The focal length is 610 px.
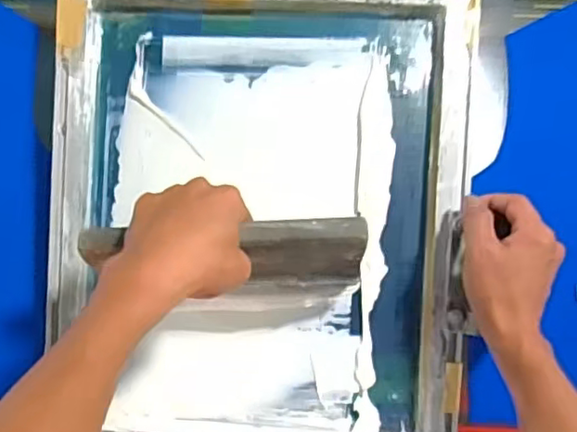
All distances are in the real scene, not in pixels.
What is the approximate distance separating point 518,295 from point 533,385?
0.07m

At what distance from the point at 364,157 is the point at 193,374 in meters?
0.27

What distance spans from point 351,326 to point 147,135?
0.909ft

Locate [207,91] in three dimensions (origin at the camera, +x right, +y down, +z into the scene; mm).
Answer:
(-82, -123, 612)

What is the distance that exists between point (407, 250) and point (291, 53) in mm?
225

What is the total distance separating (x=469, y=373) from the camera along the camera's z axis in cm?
62.4

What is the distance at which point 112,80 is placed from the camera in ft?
1.99

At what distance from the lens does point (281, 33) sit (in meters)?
0.62

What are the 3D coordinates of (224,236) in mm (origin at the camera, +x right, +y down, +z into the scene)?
(-45, 15, 424)

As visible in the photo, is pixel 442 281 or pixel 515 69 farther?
pixel 515 69

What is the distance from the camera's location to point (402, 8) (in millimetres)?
601

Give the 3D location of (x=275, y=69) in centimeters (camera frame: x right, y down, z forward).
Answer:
(-1.4, -14.4, 61.8)

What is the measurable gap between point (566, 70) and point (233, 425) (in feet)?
1.58

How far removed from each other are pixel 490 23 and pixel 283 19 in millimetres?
216

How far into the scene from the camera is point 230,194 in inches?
17.63

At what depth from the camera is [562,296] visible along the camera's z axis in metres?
0.64

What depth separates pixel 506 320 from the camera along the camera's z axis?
1.657ft

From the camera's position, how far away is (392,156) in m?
0.61

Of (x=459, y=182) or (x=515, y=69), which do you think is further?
(x=515, y=69)

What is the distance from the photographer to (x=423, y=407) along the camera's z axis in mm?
592
